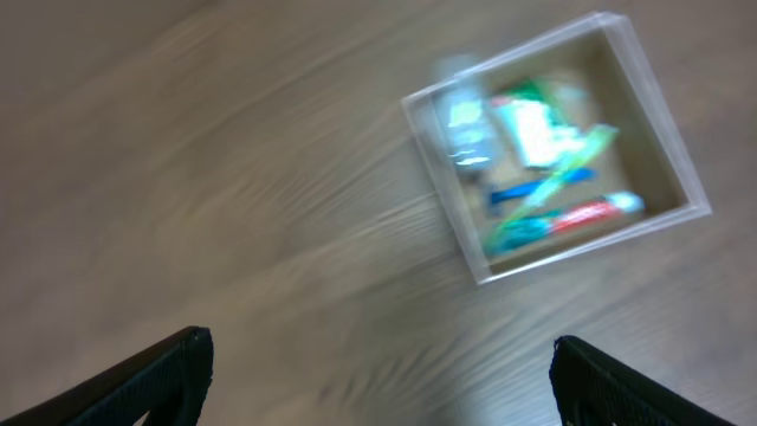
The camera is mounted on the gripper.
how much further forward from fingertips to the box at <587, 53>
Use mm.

about 345 mm

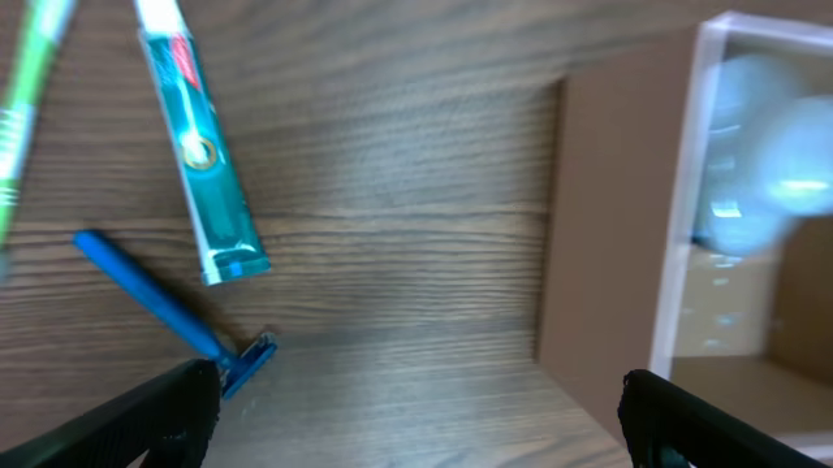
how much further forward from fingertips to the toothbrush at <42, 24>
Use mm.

about 149 mm

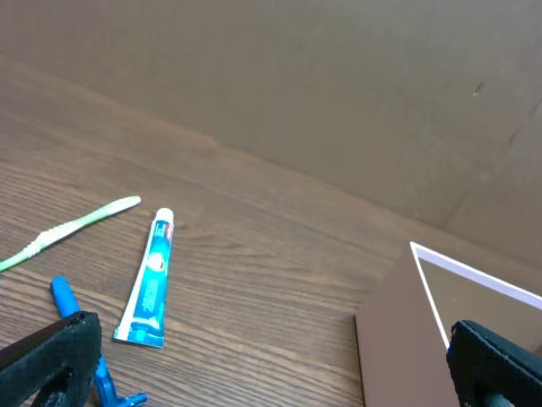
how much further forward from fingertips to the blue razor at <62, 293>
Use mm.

about 129 mm

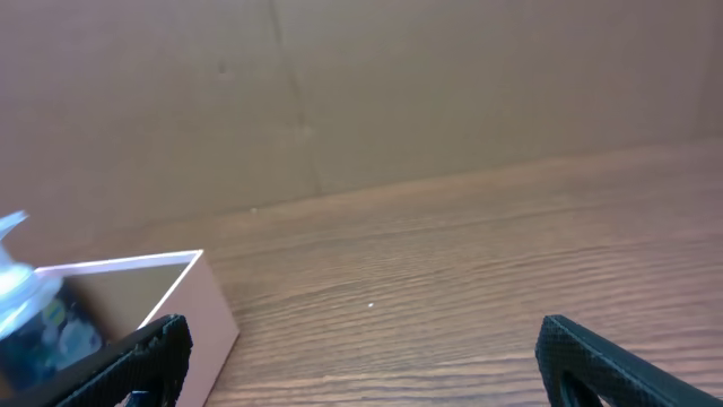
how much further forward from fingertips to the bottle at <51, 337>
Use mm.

about 163 mm

